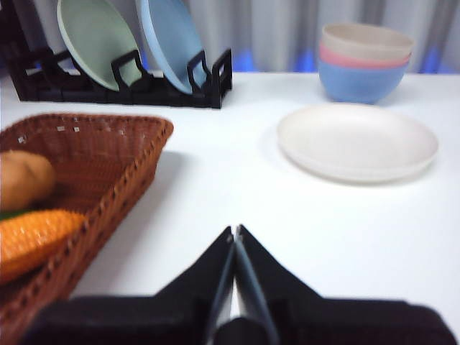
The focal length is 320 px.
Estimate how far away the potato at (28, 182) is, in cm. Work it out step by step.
Actual size ≈ 5.4 cm
Endpoints: (28, 152), (28, 206)
Size in the image = 206 - 152 = 54 px
Depth = focal length * actual size / size in the image = 320 * 5.4 / 54 = 32.0 cm
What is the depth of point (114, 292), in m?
0.271
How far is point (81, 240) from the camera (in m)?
0.229
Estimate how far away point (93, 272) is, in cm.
29.0
